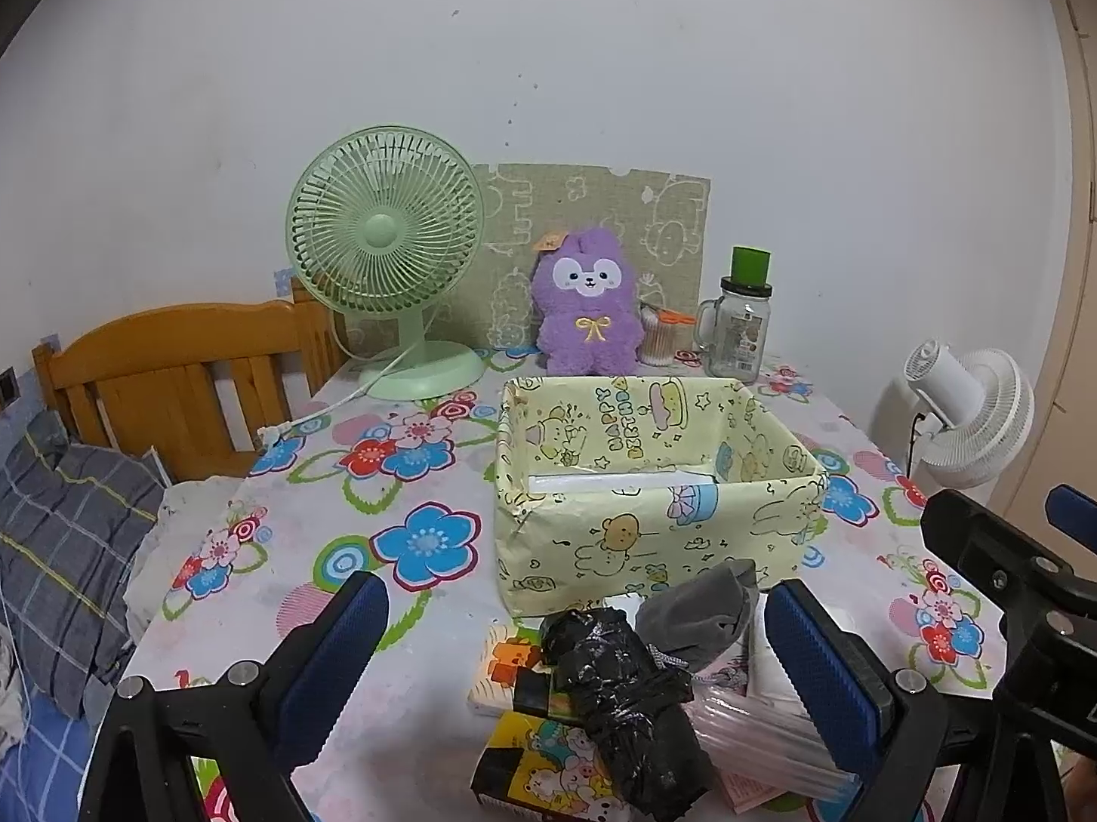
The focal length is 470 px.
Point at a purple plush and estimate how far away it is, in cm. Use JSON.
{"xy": [588, 313], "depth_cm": 57.1}
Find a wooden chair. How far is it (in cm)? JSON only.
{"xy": [177, 377], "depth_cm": 62.3}
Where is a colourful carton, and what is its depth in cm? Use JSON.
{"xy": [546, 777], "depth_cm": 17.0}
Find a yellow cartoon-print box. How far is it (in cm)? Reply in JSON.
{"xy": [660, 528], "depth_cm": 23.6}
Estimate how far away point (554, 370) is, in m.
0.589
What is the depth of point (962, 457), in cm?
59.9
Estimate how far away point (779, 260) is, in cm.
66.7
